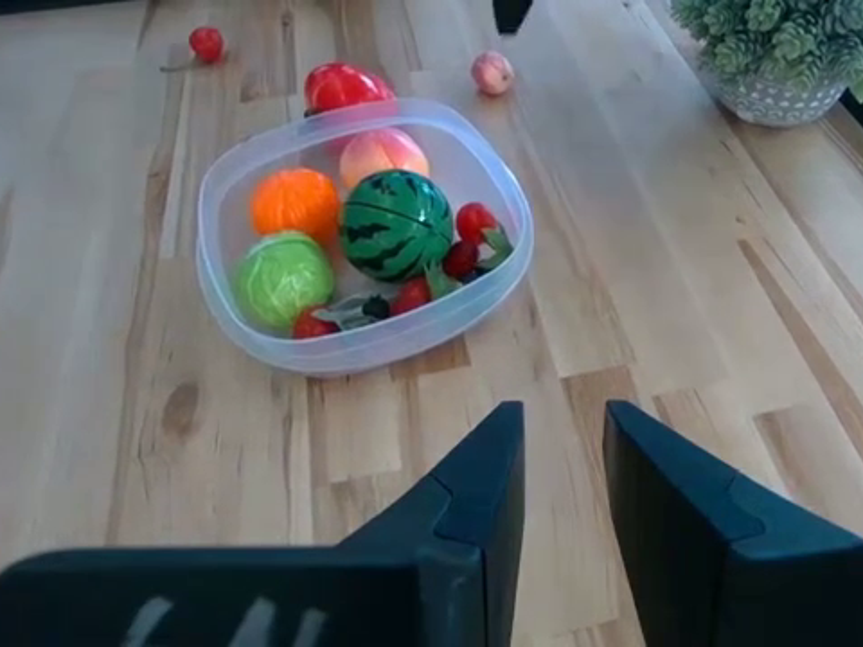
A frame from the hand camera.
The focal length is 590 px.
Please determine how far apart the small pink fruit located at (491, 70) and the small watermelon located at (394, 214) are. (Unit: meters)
0.206 meters
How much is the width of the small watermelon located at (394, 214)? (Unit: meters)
0.056 meters
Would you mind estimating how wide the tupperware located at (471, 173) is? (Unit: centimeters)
17.6 centimeters
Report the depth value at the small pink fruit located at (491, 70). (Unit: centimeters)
44.1 centimeters
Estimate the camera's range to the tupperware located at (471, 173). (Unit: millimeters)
358 millimeters
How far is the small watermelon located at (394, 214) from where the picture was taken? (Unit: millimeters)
293 millimeters
